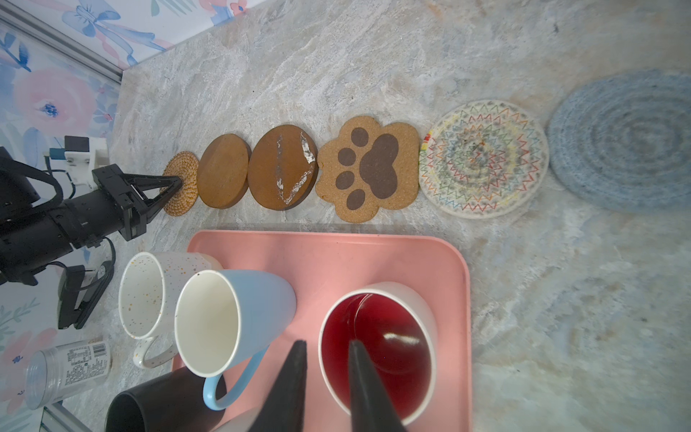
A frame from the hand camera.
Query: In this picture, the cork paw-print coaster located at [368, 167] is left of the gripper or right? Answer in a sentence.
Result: To bring the tool in line with the cork paw-print coaster located at [368, 167], nudge it right.
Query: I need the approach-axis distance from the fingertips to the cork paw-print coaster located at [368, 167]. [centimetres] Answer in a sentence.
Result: The approach depth from the fingertips to the cork paw-print coaster located at [368, 167] is about 21.5 cm.
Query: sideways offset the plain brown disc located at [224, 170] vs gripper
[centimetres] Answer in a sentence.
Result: Centering the tool tip on the plain brown disc located at [224, 170] calls for a sideways translation of 16.7 cm left.
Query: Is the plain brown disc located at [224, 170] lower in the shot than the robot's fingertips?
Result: No.
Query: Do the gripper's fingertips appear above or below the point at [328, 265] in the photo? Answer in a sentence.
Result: In the photo, the gripper's fingertips are below the point at [328, 265].
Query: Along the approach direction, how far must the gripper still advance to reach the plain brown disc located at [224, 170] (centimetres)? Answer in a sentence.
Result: Ignoring sideways offset, the plain brown disc located at [224, 170] is ahead of the fingertips along the approach axis by 30.3 cm.
